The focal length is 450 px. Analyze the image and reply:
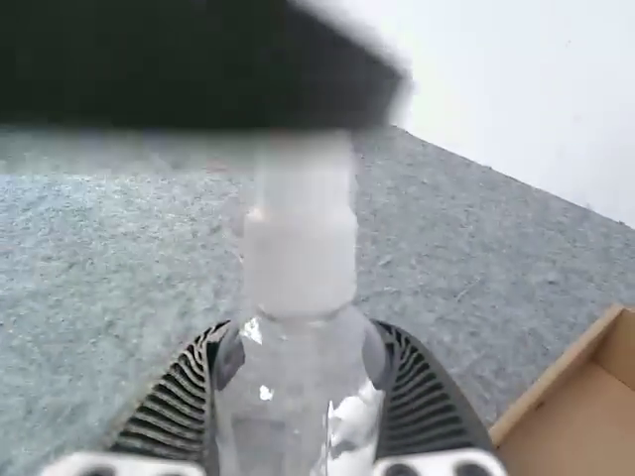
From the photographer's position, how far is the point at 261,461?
0.344 feet

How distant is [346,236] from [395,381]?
0.04 m

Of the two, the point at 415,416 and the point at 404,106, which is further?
the point at 404,106

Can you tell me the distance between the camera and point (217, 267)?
1.202ft

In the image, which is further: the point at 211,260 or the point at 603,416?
the point at 211,260

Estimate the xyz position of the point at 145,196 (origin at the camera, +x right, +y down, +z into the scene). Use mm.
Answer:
(-172, -40, 427)

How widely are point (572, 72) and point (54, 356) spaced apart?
0.48 meters

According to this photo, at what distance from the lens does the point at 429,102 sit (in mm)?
513

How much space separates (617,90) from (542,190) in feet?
0.38

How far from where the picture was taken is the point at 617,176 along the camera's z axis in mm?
423

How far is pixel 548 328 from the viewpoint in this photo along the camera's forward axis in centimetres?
34.1

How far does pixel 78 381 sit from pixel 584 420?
0.33 meters

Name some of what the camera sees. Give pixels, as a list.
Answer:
- clear bottle [289,407]

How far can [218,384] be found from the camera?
104mm

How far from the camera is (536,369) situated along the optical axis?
31.4 cm

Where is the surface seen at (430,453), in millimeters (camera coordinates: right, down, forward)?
(18, 38, 79)

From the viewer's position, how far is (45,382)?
0.939 feet

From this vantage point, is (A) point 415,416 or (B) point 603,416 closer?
(A) point 415,416
